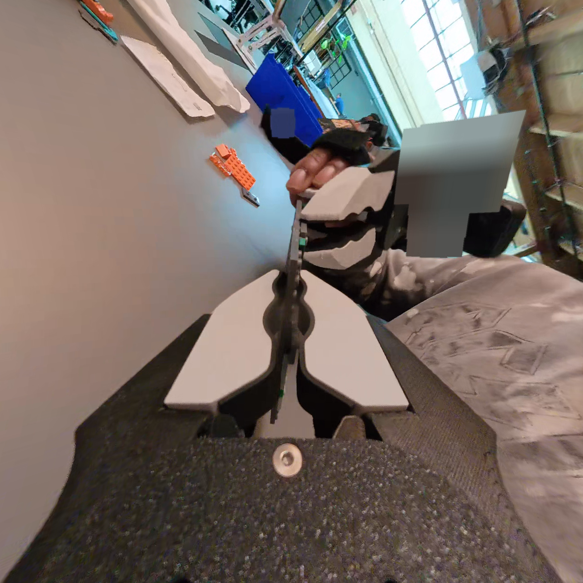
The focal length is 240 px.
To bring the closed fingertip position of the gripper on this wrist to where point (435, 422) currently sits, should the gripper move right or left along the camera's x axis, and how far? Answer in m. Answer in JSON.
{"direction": "right", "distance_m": 0.036}

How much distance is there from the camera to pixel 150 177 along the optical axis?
0.728 feet

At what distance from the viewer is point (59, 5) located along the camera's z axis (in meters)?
0.230

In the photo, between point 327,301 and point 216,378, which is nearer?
point 216,378

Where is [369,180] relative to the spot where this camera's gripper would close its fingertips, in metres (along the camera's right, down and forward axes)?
(0.049, -0.060, 0.009)

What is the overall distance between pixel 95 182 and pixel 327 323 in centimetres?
19.9

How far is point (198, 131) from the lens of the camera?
1.087 ft

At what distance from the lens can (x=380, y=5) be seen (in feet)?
14.498

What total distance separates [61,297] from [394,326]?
0.380 metres

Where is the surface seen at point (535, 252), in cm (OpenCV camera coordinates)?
(486.9, -77.3, 488.1)

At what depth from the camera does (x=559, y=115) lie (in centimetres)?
349.0

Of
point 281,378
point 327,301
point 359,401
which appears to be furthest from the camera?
point 281,378

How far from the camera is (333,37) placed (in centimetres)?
474.6

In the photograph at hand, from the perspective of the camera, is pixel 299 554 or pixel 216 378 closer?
pixel 299 554

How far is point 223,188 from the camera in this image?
31.5 centimetres

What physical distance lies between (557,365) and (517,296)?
101 mm

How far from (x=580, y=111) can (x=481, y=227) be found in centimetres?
525.6

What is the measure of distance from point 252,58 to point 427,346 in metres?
1.201

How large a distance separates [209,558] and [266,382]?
0.117 ft

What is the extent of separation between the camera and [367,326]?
90 mm

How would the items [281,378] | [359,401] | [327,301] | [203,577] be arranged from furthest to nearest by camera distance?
[281,378] → [327,301] → [359,401] → [203,577]

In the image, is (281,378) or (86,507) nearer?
(86,507)

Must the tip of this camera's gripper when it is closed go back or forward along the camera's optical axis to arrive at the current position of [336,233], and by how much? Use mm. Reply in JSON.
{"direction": "forward", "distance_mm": 28}

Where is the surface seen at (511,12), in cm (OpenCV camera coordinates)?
(296.1, -375.8, 329.2)

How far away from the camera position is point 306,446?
5.1cm

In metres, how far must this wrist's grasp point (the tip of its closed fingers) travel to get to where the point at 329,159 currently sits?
0.091

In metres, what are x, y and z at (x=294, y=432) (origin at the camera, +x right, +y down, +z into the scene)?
(0.003, 0.127, 0.221)
